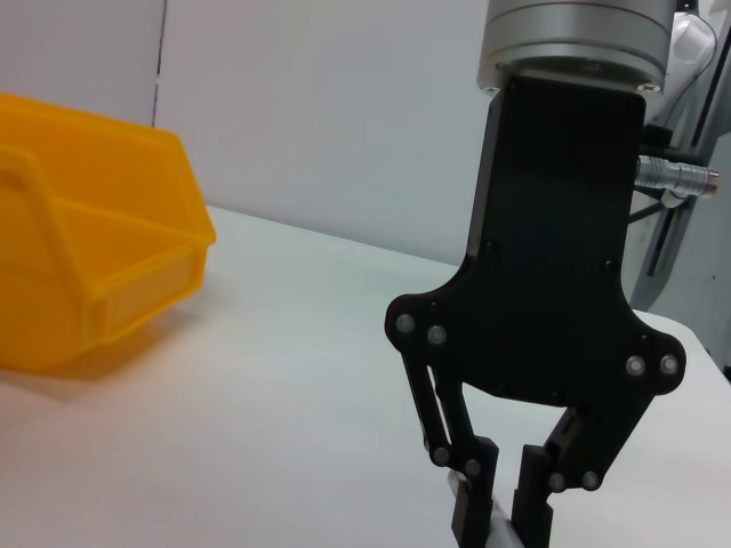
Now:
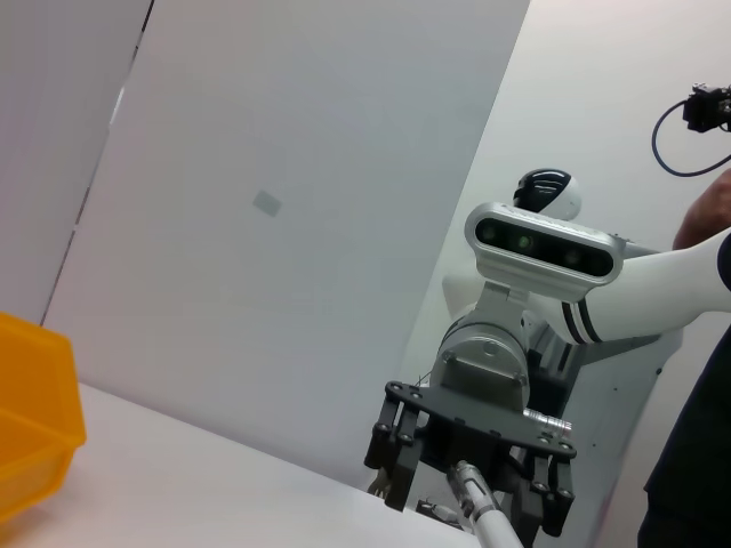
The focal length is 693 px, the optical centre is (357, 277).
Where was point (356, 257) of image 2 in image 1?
[465, 23]
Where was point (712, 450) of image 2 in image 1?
out of view
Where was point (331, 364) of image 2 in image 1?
[450, 151]
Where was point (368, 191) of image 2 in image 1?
out of view
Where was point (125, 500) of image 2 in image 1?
[264, 298]
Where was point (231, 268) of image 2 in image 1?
[328, 60]
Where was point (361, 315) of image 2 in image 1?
[477, 91]
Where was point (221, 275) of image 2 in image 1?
[318, 69]
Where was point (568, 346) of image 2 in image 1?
[702, 117]
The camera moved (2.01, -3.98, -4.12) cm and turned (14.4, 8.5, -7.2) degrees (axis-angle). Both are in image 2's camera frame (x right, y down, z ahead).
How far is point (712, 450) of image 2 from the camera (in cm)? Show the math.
Same point in image 1: out of view, so can't triangulate
Depth ≈ 102.2 cm
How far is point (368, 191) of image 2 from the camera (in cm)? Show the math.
Same point in image 1: out of view, so can't triangulate
Depth ≈ 78.3 cm
